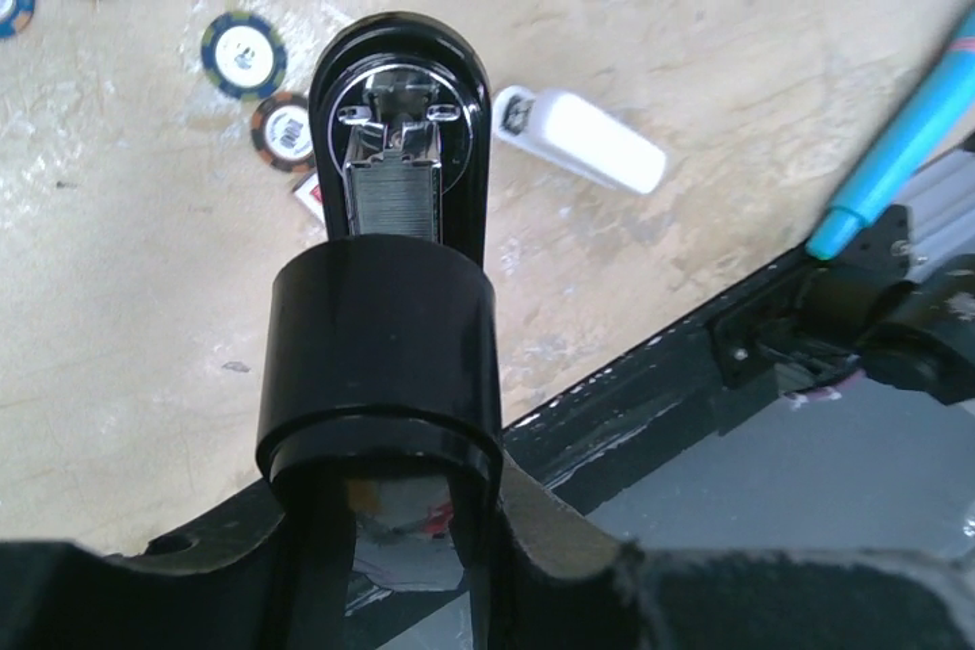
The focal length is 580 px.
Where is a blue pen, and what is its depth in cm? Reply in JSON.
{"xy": [972, 60], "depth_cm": 40.9}
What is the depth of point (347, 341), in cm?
9.3
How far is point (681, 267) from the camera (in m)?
0.425
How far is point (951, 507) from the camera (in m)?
0.675
